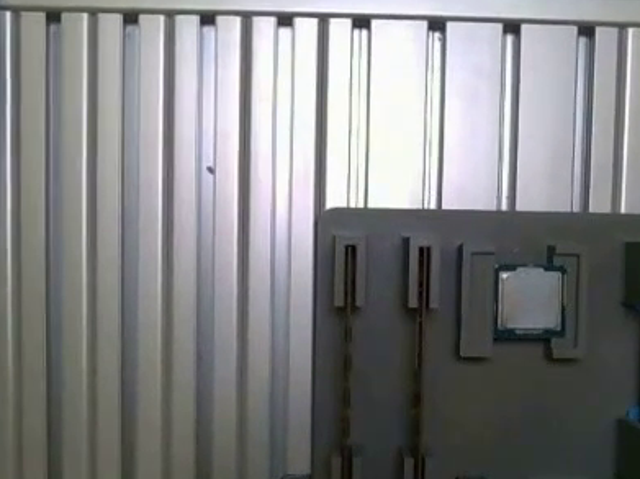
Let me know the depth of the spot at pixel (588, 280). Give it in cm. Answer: 33.0 centimetres.
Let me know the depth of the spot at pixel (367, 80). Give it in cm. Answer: 34.5 centimetres.
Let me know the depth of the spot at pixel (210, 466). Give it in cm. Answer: 33.8 centimetres.
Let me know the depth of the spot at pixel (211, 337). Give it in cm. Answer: 34.1 centimetres.
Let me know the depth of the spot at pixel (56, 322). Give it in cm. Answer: 34.2 centimetres.
